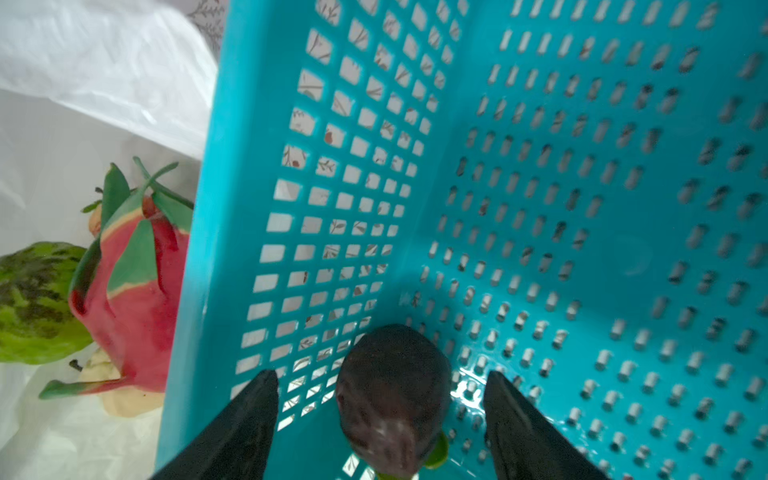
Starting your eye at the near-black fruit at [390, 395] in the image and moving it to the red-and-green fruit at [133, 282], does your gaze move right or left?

left

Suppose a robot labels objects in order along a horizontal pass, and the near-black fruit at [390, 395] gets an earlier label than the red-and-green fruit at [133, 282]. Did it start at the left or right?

right

